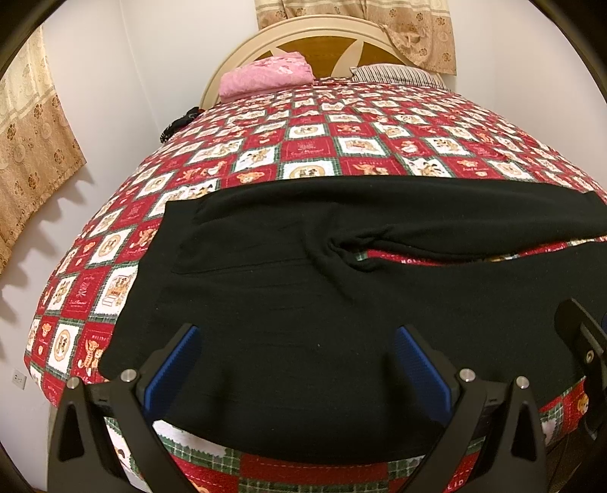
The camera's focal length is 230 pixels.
### Which is nearer to us in this shot, the folded pink blanket located at (265, 76) or the black pants located at (303, 303)?
black pants

### Which is nearer to us in this shot, the surface at (181, 100) or the surface at (428, 191)?
surface at (428, 191)

### Which is nearer to us in this shot, the surface at (477, 356) or the surface at (260, 90)?
surface at (477, 356)

### Which is nearer to us in this shot, the surface at (129, 99) or the surface at (307, 313)?
surface at (307, 313)

### From this vantage point, how far off is the surface at (260, 402), in centimetres? Digits only.
12.8

### how far between the folded pink blanket located at (265, 76) and the surface at (307, 313)
In centimetres, please. Digits only.
140.3

